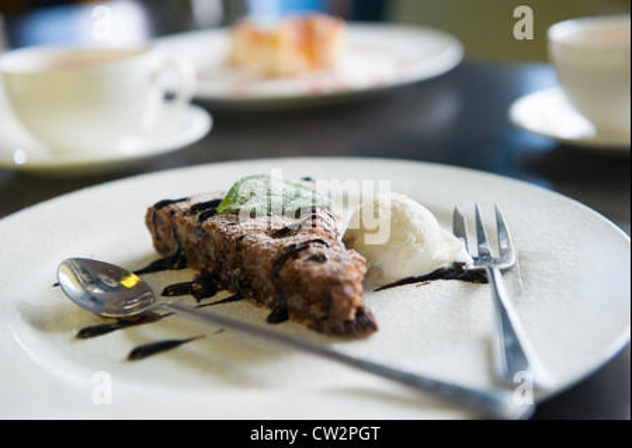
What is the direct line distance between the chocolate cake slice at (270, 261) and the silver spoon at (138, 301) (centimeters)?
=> Around 5 cm.
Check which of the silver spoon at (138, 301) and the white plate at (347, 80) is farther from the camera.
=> Probably the white plate.
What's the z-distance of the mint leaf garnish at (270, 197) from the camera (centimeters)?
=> The depth is 41 cm.
